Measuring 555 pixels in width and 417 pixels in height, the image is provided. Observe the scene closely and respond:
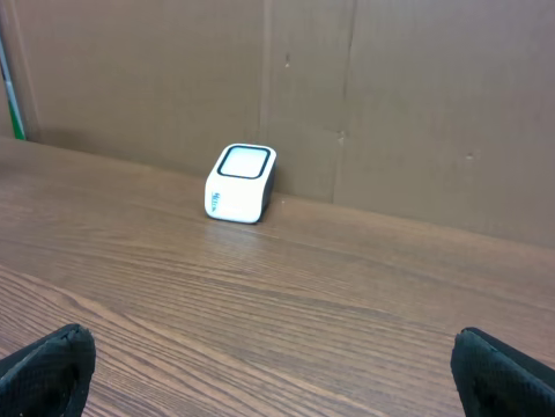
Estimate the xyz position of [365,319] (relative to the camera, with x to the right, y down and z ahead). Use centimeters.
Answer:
(9.1, 11.4, 38.6)

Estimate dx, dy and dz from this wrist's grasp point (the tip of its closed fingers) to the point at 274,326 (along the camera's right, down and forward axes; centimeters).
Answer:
(-0.2, 8.2, 27.6)

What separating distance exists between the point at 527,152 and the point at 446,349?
0.320 metres

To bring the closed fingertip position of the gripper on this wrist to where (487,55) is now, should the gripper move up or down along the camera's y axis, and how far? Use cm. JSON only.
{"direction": "up", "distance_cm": 23.6}

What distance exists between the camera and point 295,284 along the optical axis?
1.426ft

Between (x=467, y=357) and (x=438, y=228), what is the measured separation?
21.02 inches

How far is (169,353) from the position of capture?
33.2 cm

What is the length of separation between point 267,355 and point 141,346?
11.4cm

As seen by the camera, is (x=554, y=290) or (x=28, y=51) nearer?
(x=554, y=290)

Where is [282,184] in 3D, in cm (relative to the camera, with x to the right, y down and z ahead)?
(0.9, -4.3, 68.8)

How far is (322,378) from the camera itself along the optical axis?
0.317m

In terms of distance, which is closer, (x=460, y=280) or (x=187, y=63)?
(x=460, y=280)

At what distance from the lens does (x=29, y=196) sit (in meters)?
0.619

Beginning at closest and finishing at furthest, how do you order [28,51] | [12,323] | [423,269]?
1. [12,323]
2. [423,269]
3. [28,51]

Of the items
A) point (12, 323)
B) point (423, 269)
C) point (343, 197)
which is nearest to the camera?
point (12, 323)

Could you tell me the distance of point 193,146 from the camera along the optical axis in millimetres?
742

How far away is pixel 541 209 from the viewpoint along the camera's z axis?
52.9 centimetres

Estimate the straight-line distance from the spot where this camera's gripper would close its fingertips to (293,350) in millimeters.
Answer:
267

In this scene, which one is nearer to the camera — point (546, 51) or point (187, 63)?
point (546, 51)

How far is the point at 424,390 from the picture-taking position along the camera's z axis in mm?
310

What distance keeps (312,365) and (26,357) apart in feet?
0.949

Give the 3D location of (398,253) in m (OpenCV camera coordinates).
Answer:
(0.164, 0.060, 0.509)

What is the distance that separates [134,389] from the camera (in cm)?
29.7

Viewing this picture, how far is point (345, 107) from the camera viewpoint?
0.590 meters

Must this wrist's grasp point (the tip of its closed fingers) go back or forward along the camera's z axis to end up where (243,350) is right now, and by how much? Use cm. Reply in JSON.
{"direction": "forward", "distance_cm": 24.6}

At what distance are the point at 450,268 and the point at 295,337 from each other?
244mm

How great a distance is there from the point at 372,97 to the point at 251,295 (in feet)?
1.155
